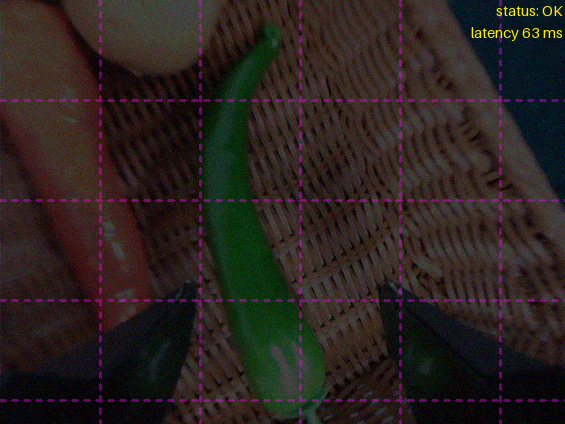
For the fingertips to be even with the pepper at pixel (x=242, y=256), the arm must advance 0.025 m.
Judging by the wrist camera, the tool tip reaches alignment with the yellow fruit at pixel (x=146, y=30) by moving up.
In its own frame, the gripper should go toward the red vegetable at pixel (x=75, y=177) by 0.081 m left and 0.031 m up.
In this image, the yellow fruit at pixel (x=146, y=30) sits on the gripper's left.
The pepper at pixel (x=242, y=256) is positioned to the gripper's left.
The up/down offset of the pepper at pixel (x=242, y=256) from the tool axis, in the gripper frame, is 0.001 m up.
